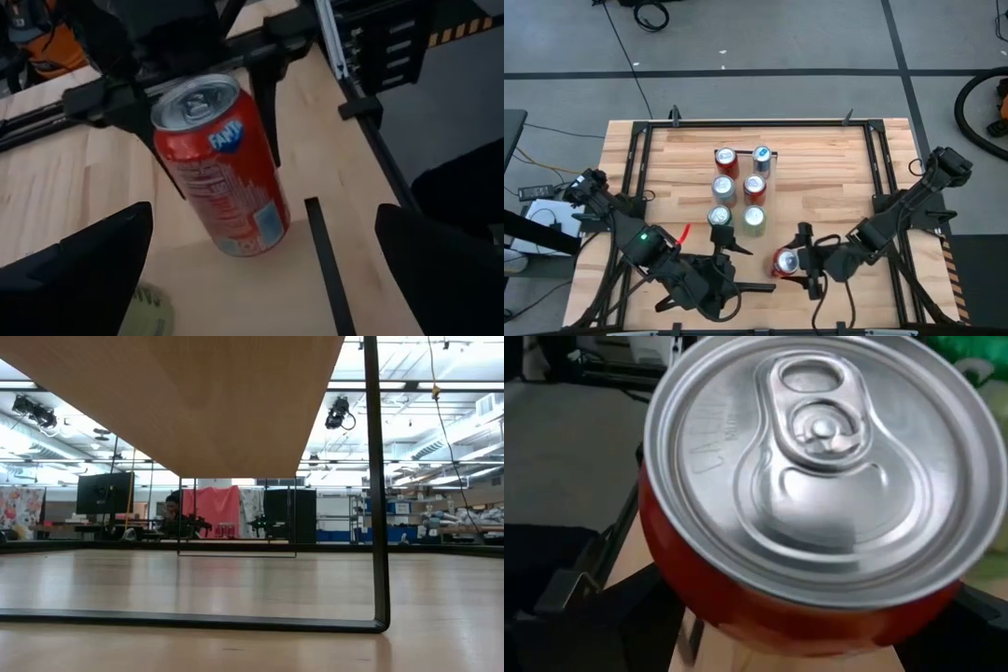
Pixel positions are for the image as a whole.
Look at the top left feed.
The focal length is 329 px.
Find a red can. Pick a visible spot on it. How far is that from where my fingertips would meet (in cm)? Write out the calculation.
Where the fingertips would meet: at (268, 220), depth: about 11.0 cm
Red can: at (214, 160), depth: about 18.3 cm
Ahead = object depth - fingertip depth = 18.3 - 11.0 = 7.3 cm
Right of the fingertips: about -2.3 cm
Down from the fingertips: about -2.1 cm
Distance = sqrt(ahead^2 + right^2 + down^2) = sqrt(7.3^2 + (-2.3)^2 + (-2.1)^2) = 7.9 cm
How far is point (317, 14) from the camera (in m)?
0.534
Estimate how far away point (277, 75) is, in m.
0.233
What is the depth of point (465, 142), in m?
1.281
